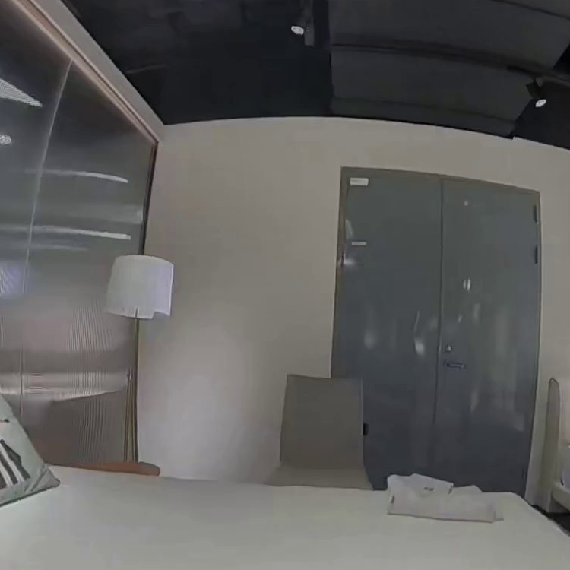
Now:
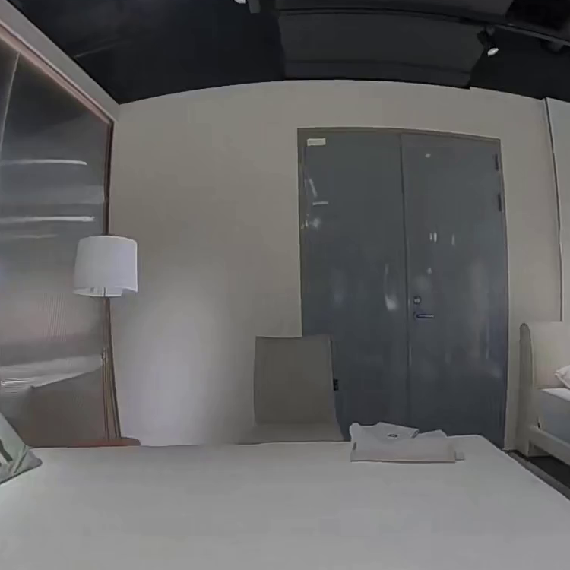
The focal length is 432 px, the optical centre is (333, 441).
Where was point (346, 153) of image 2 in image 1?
[387, 195]
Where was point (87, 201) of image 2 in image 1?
[125, 220]
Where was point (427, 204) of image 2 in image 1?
[464, 252]
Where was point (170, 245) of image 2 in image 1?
[205, 273]
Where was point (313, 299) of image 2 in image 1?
[345, 339]
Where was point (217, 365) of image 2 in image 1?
[243, 398]
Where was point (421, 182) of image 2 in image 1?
[460, 229]
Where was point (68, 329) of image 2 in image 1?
[96, 346]
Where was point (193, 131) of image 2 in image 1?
[237, 159]
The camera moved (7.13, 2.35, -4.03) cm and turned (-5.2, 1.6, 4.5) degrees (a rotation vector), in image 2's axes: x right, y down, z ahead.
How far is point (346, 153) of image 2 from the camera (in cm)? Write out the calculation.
Match in image 1: (387, 195)
Lens distortion: too large to triangulate
Estimated depth ~ 254.6 cm
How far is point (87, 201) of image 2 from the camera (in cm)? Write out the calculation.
Match in image 1: (125, 220)
Lens distortion: too large to triangulate
Estimated depth ~ 230.0 cm
